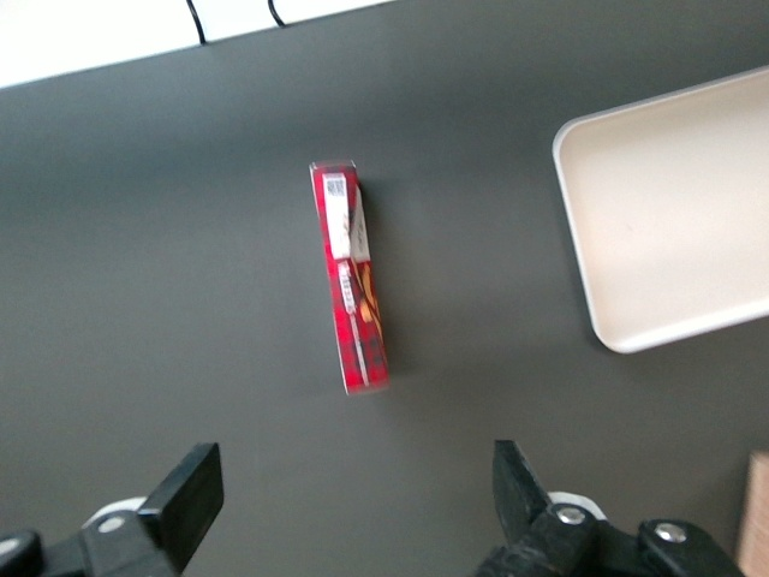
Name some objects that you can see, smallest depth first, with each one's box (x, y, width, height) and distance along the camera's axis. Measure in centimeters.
- red box: [310, 161, 78, 233], 42.2 cm
- white plastic tray: [554, 67, 215, 286], 52.5 cm

